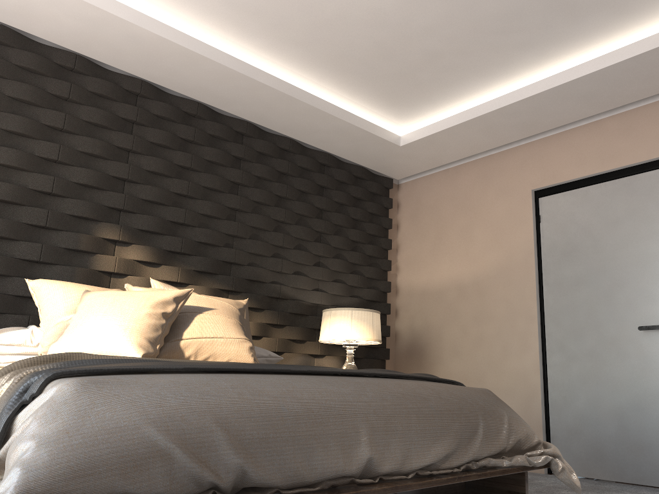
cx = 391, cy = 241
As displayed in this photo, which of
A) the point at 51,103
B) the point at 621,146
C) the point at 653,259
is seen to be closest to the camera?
the point at 51,103

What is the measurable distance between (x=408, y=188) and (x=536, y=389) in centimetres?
226

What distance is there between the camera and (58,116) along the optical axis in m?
3.32

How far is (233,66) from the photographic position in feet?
11.8

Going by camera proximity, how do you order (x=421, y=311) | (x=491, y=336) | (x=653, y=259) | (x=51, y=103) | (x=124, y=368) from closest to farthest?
(x=124, y=368) → (x=51, y=103) → (x=653, y=259) → (x=491, y=336) → (x=421, y=311)

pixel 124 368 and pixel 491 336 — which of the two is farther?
pixel 491 336

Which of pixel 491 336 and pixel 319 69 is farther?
pixel 491 336

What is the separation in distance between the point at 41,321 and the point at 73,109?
4.68ft

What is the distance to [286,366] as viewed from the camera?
196 cm

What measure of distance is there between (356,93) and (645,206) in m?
2.20

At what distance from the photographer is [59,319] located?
2.60m

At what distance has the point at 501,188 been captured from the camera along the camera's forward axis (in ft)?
15.3

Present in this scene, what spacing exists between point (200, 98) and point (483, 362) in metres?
2.89

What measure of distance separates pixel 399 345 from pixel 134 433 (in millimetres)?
3942

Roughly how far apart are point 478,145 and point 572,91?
1020 mm

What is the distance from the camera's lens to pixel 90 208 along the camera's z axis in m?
3.36

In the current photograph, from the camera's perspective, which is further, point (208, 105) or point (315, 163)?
point (315, 163)

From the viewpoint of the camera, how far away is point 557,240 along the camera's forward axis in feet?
14.0

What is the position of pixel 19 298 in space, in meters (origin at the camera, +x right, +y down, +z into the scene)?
(-2.01, 0.31, 3.06)

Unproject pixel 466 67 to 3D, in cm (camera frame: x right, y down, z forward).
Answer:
(51, -118, 386)

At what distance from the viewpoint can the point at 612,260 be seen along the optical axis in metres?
3.94

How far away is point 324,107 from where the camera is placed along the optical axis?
4.13 meters

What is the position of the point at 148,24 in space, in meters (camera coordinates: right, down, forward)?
(-1.39, -1.23, 3.23)
